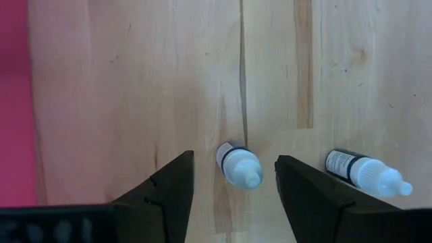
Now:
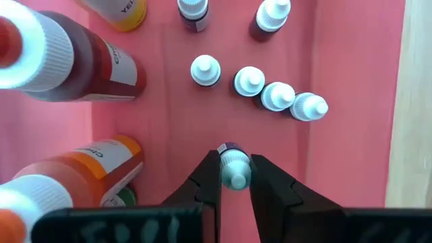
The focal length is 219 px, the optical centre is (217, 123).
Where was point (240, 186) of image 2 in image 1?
moved
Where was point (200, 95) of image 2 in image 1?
out of view
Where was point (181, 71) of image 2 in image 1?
out of view
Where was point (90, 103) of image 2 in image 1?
out of view
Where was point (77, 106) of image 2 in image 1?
out of view
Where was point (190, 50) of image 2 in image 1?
out of view
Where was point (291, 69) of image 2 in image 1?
out of view
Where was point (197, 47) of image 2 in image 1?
out of view
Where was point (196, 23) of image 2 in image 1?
out of view
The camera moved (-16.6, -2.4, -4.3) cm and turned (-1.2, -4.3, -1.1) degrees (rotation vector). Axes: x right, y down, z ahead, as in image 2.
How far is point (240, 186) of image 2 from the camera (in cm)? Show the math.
In image 1: it moved, so can't triangulate
Depth by eye ~ 9.2 cm
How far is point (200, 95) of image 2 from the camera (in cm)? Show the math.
In image 1: out of view, so can't triangulate
Depth by eye ~ 16.4 cm
